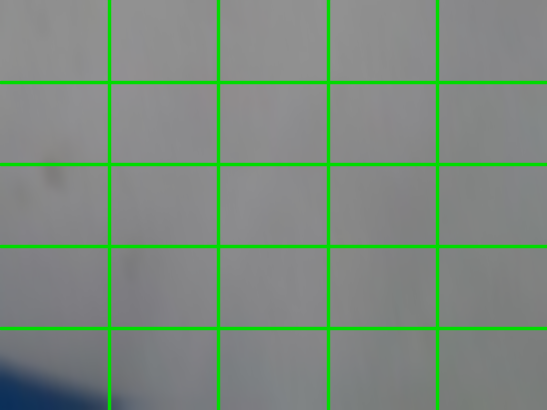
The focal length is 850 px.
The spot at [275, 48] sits 28 centimeters from the camera.
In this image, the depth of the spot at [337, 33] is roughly 28 centimeters.
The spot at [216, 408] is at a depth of 31 centimeters.
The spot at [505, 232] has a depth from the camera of 30 centimeters.
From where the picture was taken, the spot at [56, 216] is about 29 centimeters away.
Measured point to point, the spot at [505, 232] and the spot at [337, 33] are 9 centimeters apart.
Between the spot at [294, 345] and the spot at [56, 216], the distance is 10 centimeters.
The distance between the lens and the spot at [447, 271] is 30 centimeters.
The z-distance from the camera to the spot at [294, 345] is 30 centimeters.
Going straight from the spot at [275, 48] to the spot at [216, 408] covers 13 centimeters.
